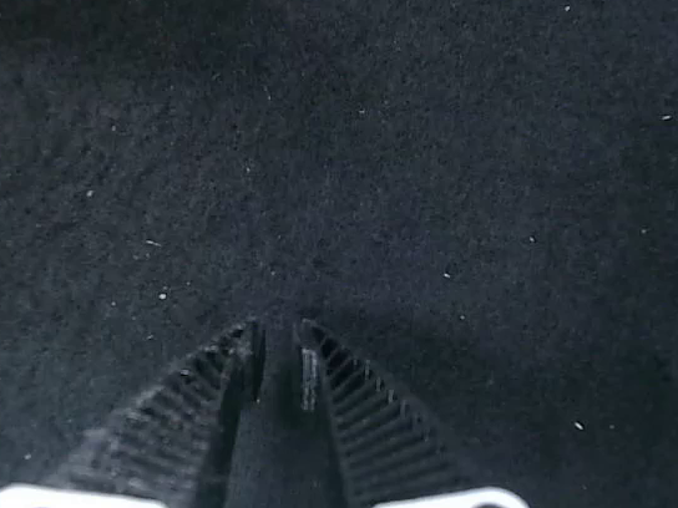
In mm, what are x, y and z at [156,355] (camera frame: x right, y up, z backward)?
(-42, -23, -128)

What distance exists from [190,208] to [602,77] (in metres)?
0.104

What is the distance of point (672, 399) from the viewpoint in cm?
13.3

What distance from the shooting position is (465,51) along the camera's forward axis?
137 millimetres

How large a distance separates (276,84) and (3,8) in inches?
2.69

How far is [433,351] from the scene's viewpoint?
0.131 m

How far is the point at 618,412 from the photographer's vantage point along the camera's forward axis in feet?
0.434

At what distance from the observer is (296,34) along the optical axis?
0.140m

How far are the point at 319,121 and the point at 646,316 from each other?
0.291 feet

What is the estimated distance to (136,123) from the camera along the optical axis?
132mm

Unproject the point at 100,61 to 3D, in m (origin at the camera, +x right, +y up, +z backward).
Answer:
(-0.057, 0.046, -0.133)

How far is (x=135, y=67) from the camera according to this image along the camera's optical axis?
134 millimetres

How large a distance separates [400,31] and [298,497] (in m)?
0.112

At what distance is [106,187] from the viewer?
13.1cm

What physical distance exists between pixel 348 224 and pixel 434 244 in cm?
2.1

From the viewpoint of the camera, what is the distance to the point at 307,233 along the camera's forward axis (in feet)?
0.433

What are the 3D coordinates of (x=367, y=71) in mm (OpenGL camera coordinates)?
(7, 45, -139)

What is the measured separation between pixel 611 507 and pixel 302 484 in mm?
69
